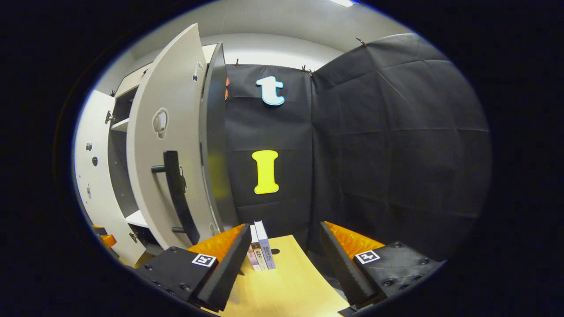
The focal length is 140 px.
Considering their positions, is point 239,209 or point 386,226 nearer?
point 386,226

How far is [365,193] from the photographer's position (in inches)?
23.78

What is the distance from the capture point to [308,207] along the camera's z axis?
3.255 feet

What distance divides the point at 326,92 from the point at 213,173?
87.9cm

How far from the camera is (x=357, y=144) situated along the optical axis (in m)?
0.65

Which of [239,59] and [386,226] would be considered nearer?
[386,226]

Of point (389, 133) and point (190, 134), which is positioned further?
point (389, 133)

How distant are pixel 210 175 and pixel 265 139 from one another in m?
0.55

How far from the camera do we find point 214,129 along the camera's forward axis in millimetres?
422

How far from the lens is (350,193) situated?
70.3 cm

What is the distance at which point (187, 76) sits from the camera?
8.11 inches

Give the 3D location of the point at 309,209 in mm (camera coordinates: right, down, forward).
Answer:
(204, 404, 997)

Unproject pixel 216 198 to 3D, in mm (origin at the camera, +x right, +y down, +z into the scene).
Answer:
(-189, 118, 361)

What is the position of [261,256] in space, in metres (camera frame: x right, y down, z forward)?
(-0.083, 0.434, 0.442)

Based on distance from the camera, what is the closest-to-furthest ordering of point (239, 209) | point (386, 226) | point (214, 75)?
point (214, 75), point (386, 226), point (239, 209)

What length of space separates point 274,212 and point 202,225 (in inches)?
25.89

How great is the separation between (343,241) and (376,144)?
0.62m

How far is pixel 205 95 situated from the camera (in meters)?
0.31

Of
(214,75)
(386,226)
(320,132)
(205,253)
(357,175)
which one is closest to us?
(205,253)

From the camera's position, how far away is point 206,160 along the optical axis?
332 mm

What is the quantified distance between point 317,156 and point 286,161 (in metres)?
0.22

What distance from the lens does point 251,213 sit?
799 millimetres

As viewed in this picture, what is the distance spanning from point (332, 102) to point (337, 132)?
0.757 feet
